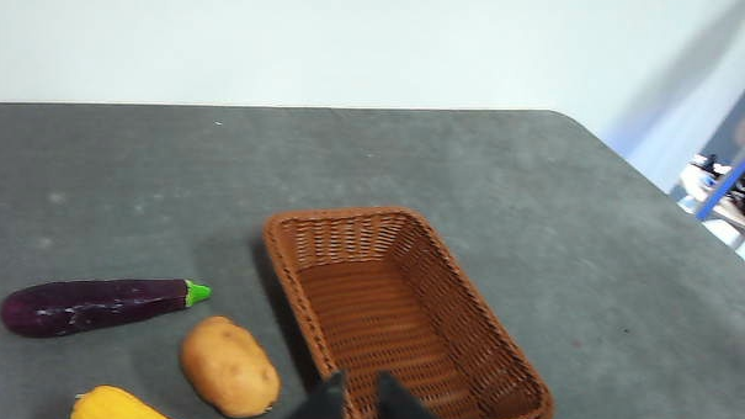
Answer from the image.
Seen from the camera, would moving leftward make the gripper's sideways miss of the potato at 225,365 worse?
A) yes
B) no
B)
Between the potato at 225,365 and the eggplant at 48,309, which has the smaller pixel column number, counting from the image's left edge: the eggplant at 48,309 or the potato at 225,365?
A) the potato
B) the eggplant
B)
